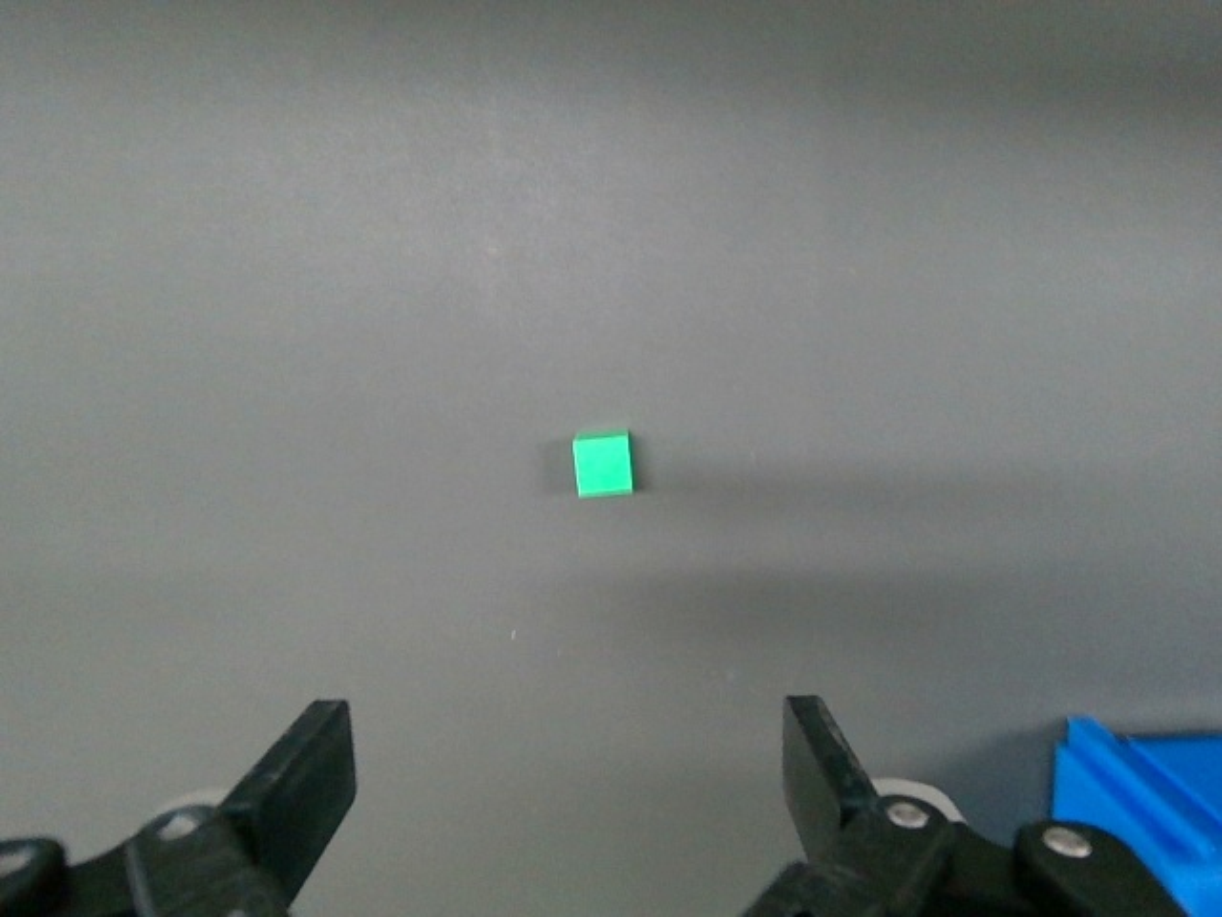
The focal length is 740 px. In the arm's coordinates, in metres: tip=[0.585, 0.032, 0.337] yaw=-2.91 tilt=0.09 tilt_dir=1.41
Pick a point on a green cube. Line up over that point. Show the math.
Green cube: pixel (600, 453)
Spot straight below the gripper: (619, 474)
Gap right in the image ≈ -0.012 m
Gap up in the image ≈ 0.013 m
Image right, in the arm's axes = (cos(yaw), sin(yaw)) = (cos(-2.91), sin(-2.91)) = (-0.973, -0.230)
Image up, in the arm's axes = (-sin(yaw), cos(yaw)) = (0.230, -0.973)
Move = gap right × image right + gap up × image up = -0.012 × (-0.973, -0.230) + 0.013 × (0.230, -0.973) = (0.015, -0.010) m
Goal = tip + move = (0.585, 0.032) + (0.015, -0.010) = (0.600, 0.022) m
Length of the move = √(0.015² + (-0.010)²) = 0.018 m
Already lined up (within 0.02 m)? 0.018 < 0.02, so yes
